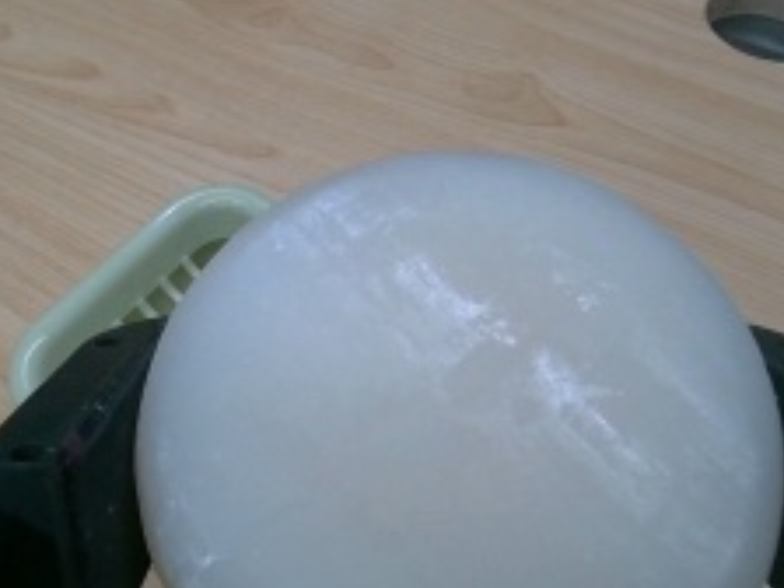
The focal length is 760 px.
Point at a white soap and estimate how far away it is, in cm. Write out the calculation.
Pixel: (460, 428)
Endpoints: (138, 456), (782, 456)
Apparent size = 782 - 138 = 644 px
True size ≈ 6.2 cm
Depth = focal length * true size / apparent size = 760 * 6.2 / 644 = 7.3 cm
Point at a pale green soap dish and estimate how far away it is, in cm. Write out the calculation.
Pixel: (131, 292)
Endpoints: (12, 391), (249, 189)
Apparent size = sqrt((249 - 12)^2 + (391 - 189)^2) = 311 px
True size ≈ 8.0 cm
Depth = focal length * true size / apparent size = 760 * 8.0 / 311 = 19.5 cm
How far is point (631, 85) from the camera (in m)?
0.270
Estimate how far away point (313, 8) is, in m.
0.302
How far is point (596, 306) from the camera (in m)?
0.072
